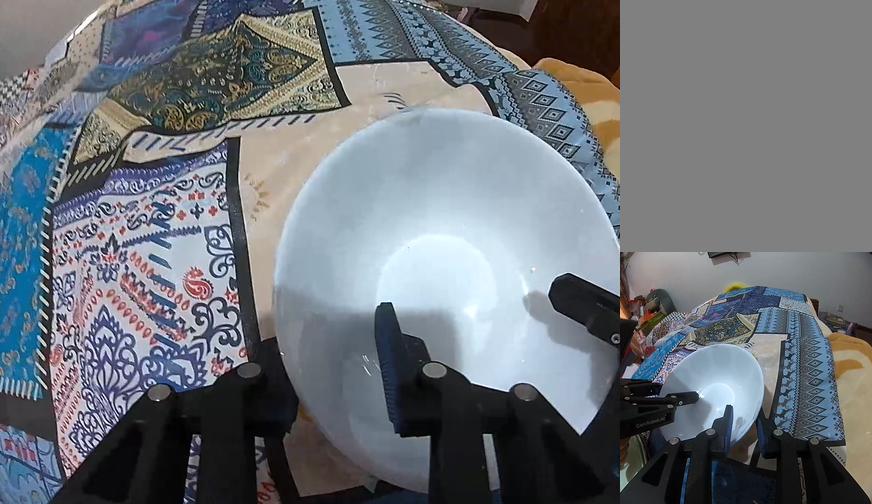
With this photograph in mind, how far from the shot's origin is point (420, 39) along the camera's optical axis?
0.240m

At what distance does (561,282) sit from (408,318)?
0.070m

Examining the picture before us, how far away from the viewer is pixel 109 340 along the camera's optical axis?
0.126 metres

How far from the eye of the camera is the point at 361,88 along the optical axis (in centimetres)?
21.4

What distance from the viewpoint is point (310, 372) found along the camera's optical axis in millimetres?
85

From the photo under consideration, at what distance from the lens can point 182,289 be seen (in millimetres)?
138

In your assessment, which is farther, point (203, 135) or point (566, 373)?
point (203, 135)

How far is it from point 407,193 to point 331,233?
0.041 meters

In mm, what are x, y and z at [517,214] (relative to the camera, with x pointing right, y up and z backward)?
(98, 17, -119)

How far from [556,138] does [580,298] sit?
0.443 ft

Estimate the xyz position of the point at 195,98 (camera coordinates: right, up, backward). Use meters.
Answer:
(-0.093, 0.117, -0.204)

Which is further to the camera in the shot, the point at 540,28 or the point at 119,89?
the point at 540,28

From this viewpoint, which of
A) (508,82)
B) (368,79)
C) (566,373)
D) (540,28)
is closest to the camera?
(566,373)

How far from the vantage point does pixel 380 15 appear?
0.249m

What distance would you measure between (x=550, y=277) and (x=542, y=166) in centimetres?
5.5

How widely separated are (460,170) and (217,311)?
12.7cm

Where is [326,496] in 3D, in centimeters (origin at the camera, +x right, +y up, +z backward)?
(0.3, -9.5, -9.0)

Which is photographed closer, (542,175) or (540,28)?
(542,175)

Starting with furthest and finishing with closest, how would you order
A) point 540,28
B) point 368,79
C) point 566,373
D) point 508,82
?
point 540,28
point 368,79
point 508,82
point 566,373

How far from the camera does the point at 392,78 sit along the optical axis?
0.219 m

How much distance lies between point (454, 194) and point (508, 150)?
0.109ft

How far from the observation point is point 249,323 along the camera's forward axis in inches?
5.17

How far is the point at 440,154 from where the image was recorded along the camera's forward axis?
0.114 m
